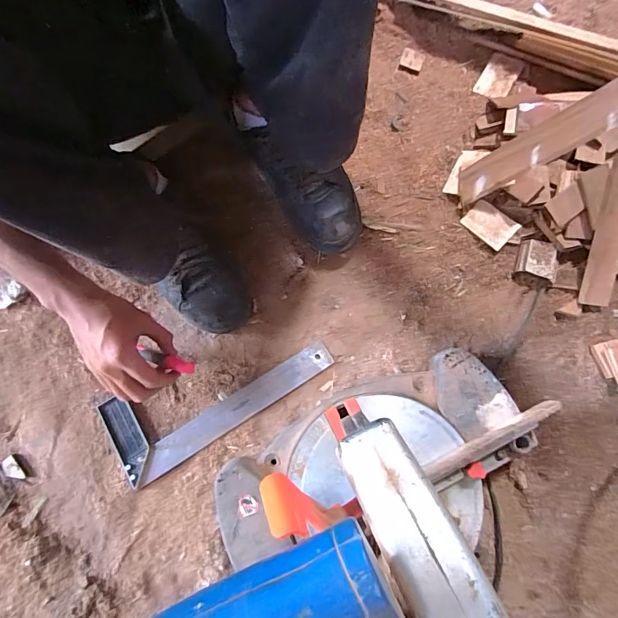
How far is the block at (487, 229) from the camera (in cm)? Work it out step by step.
Edges: (469, 209), (510, 240)
Physical span: about 7.4 cm
Span in the image = sqrt((510 - 469)^2 + (240 - 209)^2) = 51 px
Focal length: about 390 px
Distance from the camera = focal length * physical span / span in the image = 390 * 7.4 / 51 = 56.6 cm
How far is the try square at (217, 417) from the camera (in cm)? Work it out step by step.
Edges: (115, 447), (332, 357)
Physical span: about 31.3 cm
Span in the image = sqrt((332 - 115)^2 + (447 - 357)^2) = 235 px
Distance from the camera = focal length * physical span / span in the image = 390 * 31.3 / 235 = 51.9 cm
